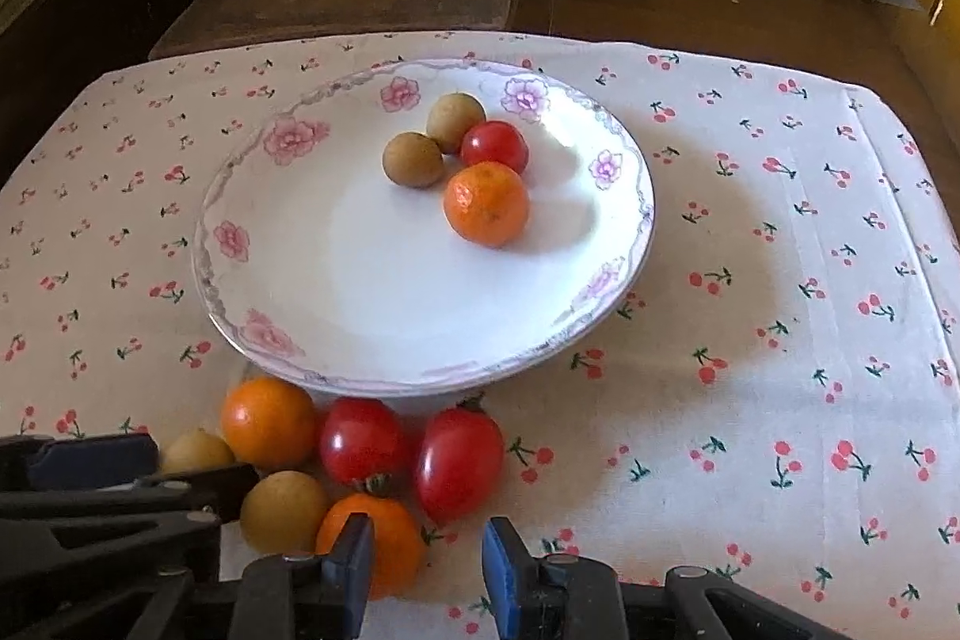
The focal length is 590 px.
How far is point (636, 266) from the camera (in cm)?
18.5
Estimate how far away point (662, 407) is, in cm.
19.9
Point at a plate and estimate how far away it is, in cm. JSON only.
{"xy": [339, 276], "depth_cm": 23.7}
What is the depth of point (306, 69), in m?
0.323
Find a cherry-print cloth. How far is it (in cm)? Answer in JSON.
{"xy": [783, 416], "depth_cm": 19.0}
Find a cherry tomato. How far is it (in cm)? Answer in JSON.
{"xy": [493, 140], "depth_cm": 23.2}
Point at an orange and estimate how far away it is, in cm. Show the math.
Pixel: (484, 201)
Edges: (449, 223), (525, 186)
Size in pixels = sqrt((525 - 449)^2 + (223 - 186)^2) = 85 px
Physical size: about 3.3 cm
Distance from the camera = focal length * physical size / size in pixels = 590 * 3.3 / 85 = 22.9 cm
